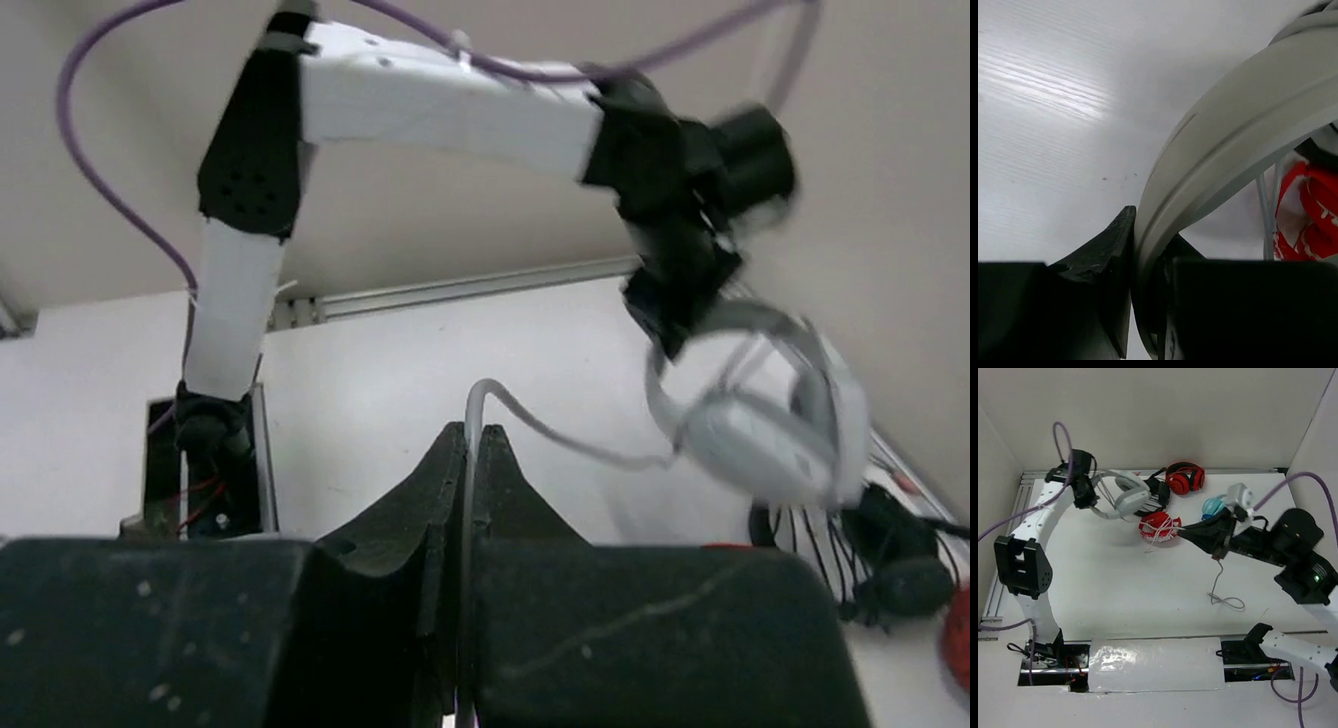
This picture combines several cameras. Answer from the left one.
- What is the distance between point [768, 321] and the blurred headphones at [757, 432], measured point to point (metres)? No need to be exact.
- 0.14 metres
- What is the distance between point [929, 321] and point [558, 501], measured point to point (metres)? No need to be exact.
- 0.48 metres
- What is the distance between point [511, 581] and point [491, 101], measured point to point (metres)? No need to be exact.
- 0.35 metres
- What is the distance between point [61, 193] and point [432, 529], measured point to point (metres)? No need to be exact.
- 0.81 metres
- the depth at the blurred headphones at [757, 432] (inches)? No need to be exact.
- 17 inches
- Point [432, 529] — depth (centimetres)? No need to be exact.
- 8 centimetres
